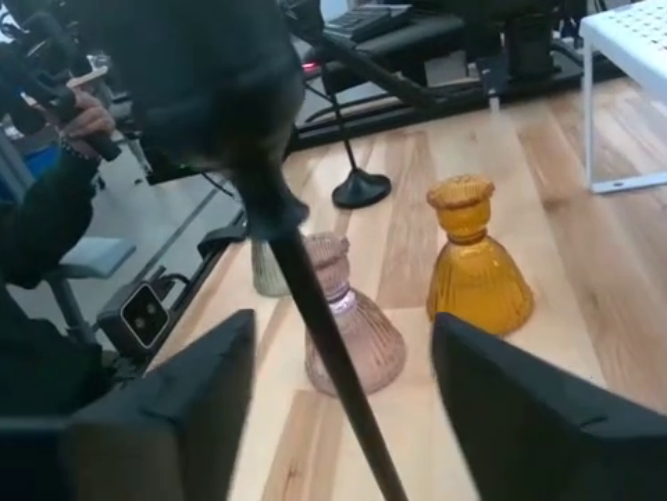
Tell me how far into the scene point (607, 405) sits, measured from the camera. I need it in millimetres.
Approximately 65 mm
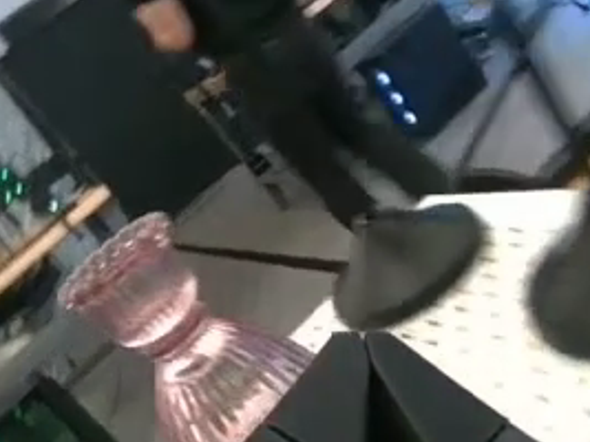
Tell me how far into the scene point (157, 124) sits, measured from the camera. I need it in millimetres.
Approximately 4061 mm
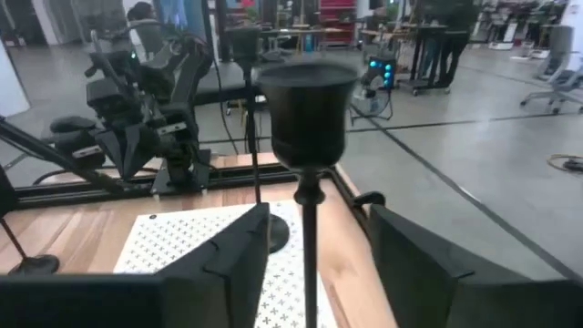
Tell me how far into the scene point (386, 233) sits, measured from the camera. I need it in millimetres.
Approximately 87 mm
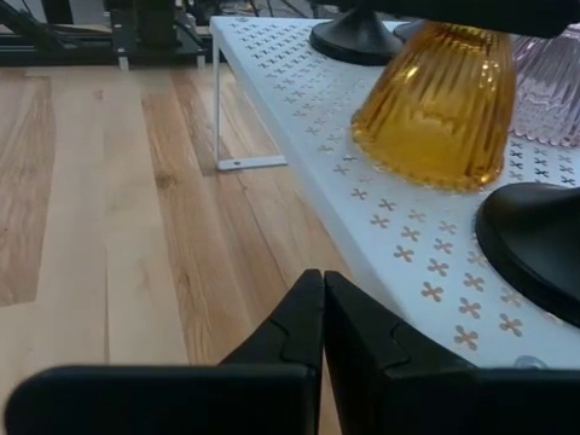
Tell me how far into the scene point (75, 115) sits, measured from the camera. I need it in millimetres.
Approximately 434 mm
